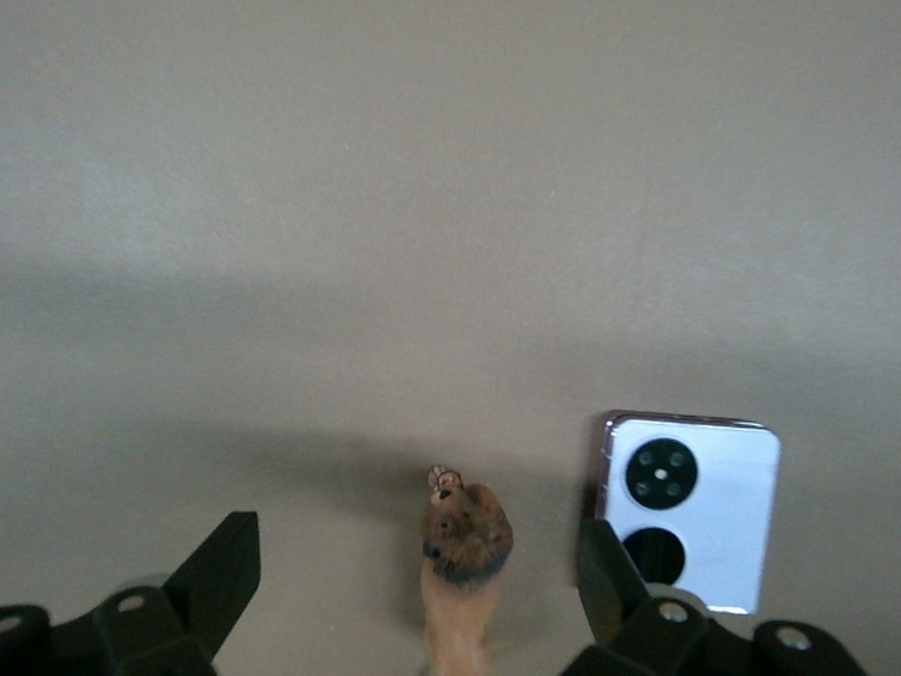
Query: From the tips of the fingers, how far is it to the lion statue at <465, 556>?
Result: approx. 22 mm
